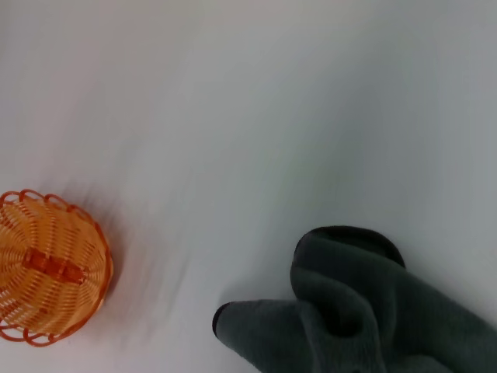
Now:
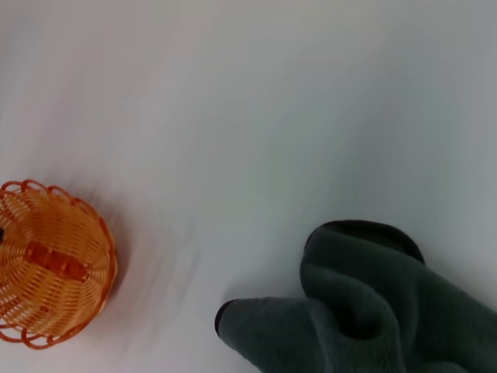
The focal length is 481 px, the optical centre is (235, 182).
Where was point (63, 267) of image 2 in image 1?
[60, 271]
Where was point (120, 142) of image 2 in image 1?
[112, 151]
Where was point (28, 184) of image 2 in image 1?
[26, 194]
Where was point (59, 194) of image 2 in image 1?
[55, 202]
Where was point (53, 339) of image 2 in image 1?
[54, 337]
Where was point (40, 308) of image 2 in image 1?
[40, 309]
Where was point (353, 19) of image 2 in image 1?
[328, 33]
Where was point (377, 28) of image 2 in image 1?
[349, 42]
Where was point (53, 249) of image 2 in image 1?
[50, 255]
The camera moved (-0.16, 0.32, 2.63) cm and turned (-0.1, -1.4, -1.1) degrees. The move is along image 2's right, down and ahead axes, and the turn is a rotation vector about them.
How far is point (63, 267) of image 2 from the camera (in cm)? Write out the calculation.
Match in image 1: (60, 271)
Lens distortion: small
Without the rotation = (60, 271) rotated by (0.1, 1.4, 1.1) degrees = (72, 266)
Shift in x = 72 − 63 = 9 px, too small to triangulate
Depth ≈ 38.6 cm
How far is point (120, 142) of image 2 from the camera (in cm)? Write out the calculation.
Match in image 1: (112, 151)
Lens distortion: small
Without the rotation = (112, 151) rotated by (0.1, 1.4, 1.1) degrees = (125, 148)
Shift in y = 148 − 142 = 6 px, too small to triangulate
Depth ≈ 40.0 cm
